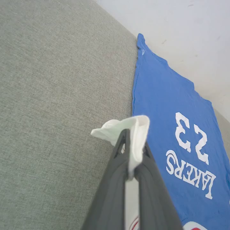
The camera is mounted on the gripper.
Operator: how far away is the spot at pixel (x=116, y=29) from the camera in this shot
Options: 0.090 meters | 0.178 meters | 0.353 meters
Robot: 0.353 meters
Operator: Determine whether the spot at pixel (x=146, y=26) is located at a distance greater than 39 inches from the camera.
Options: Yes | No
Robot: No
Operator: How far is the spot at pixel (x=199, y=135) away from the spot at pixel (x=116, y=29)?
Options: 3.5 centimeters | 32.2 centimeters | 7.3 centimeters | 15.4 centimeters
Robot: 32.2 centimeters
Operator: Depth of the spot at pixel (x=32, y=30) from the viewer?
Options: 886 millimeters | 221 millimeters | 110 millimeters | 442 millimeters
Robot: 221 millimeters
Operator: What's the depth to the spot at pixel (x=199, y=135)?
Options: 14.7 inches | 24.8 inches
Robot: 14.7 inches
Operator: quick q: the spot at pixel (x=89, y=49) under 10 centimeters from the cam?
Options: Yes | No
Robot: No
